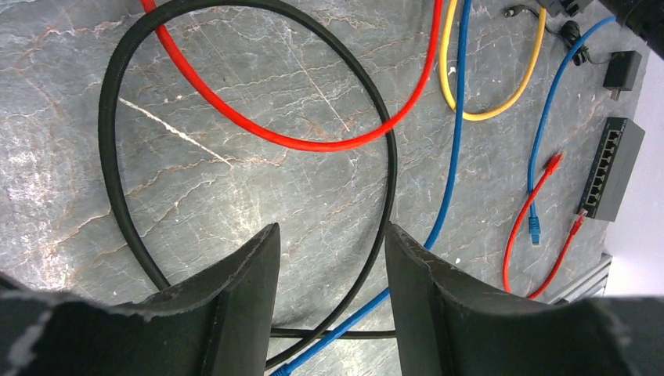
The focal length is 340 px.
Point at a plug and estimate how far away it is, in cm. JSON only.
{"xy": [626, 59], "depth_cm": 46.4}
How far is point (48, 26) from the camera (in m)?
0.149
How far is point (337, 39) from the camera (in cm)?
22.6
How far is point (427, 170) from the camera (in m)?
0.313
